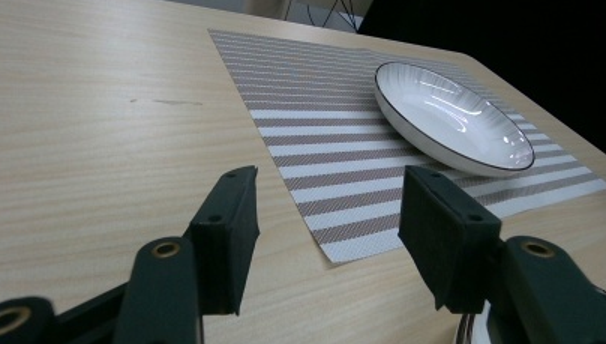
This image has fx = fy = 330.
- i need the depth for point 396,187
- Roughly 269mm.
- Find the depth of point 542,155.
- I'd say 417mm.
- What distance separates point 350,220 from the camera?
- Roughly 224mm.
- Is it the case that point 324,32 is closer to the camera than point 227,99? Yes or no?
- no
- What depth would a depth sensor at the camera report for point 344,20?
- 1993mm from the camera.
